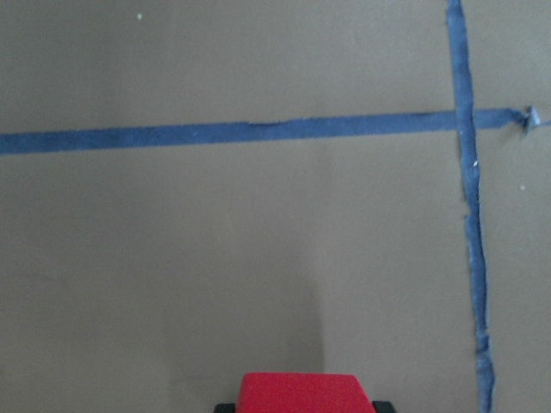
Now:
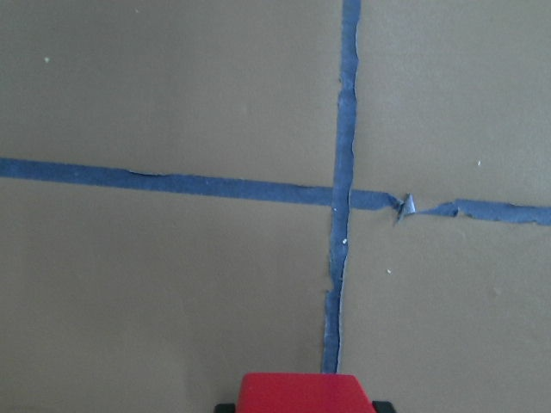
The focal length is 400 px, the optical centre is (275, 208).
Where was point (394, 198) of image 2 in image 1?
[517, 112]
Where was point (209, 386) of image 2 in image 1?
[366, 323]
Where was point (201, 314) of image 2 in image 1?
[346, 255]
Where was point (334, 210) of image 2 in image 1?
[460, 133]
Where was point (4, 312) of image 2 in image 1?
[150, 283]
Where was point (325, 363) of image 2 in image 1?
[475, 287]
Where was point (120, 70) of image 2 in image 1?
[217, 18]
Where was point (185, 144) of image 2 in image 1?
[299, 88]
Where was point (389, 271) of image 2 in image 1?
[522, 187]
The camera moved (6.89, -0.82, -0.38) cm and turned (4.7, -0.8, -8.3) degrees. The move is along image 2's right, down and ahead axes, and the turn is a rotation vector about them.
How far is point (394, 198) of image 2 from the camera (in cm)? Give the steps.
Same point in image 1: (517, 112)
Lens distortion: small
Without the rotation = (517, 112) rotated by (-4.7, 0.8, 8.3) degrees = (531, 181)
Shift in x = 531 - 394 = 137 px
Pixels from centre = 531 - 275 = 256 px
Depth = (focal length * move right - pixels from centre * move ahead) / shift = (400 * 6.89 - 256 * (-0.38)) / 137 = (2756 - (-97.28)) / 137 = 2853.28 / 137 = 20.8 cm
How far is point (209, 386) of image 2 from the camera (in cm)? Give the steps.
Same point in image 1: (366, 323)
Lens distortion: small
Without the rotation = (366, 323) rotated by (-4.7, 0.8, 8.3) degrees = (354, 373)
Shift in x = 354 - 209 = 145 px
Pixels from centre = 354 - 275 = 79 px
Depth = (focal length * move right - pixels from centre * move ahead) / shift = (400 * 6.89 - 79 * (-0.38)) / 145 = (2756 - (-30.02)) / 145 = 2786.02 / 145 = 19.2 cm
